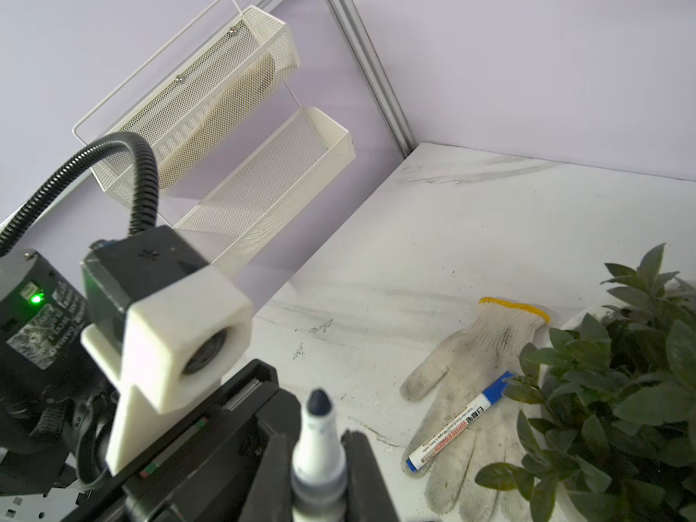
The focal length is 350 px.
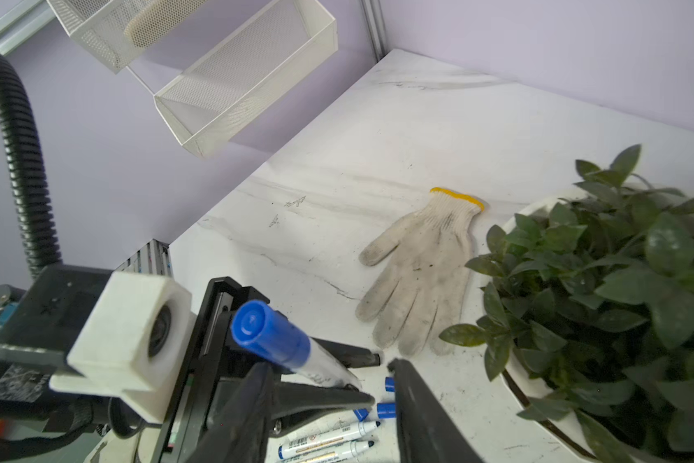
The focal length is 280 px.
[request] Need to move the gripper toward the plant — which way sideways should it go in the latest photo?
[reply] Right
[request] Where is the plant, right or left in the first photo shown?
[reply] Right
